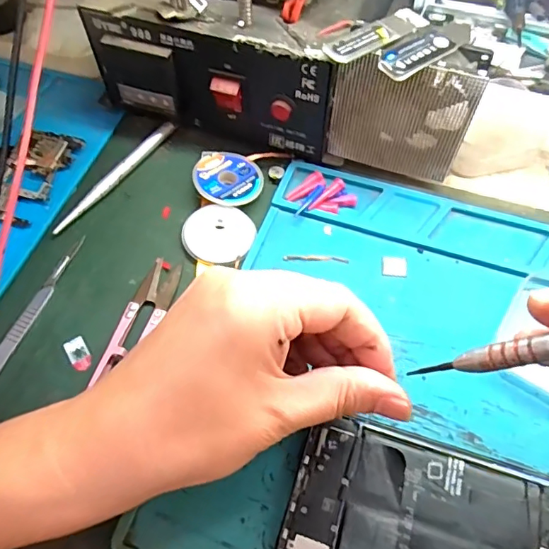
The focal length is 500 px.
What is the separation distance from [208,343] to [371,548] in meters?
0.118

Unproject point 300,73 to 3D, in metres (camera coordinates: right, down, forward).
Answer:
(0.015, -0.114, 0.282)

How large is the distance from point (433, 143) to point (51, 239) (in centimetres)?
24.4

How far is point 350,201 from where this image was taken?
0.320 meters

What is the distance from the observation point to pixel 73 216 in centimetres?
32.3

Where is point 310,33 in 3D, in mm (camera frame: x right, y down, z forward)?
(20, -137, 282)

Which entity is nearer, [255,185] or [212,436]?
[212,436]

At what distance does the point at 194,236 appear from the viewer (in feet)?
1.007

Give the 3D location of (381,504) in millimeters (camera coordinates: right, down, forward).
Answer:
(48, 102, 226)

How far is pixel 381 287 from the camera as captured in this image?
293 mm

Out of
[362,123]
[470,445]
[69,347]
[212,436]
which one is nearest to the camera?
[212,436]

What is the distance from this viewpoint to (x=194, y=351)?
177 mm

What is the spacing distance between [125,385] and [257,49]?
197 millimetres

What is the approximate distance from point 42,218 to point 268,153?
0.502ft

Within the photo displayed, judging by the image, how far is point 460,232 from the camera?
1.016 ft

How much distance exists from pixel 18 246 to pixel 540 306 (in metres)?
0.282

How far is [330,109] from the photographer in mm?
306

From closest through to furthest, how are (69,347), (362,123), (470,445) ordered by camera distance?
(470,445) < (69,347) < (362,123)

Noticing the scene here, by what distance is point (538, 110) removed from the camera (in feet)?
1.115

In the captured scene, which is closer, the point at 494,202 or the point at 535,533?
the point at 535,533

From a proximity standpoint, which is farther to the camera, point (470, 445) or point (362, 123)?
point (362, 123)

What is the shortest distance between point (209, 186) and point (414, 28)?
0.150 m

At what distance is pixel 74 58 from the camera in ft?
1.288
